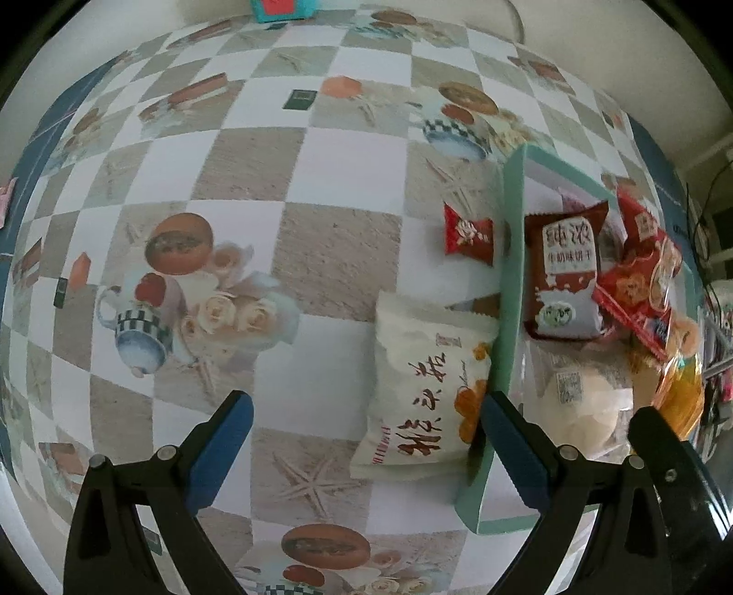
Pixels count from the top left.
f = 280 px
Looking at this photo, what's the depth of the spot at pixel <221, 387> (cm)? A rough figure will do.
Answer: I'd say 13 cm.
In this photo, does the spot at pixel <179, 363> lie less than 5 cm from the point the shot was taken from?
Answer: No.
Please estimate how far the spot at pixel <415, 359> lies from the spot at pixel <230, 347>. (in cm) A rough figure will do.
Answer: Best guess: 9 cm.
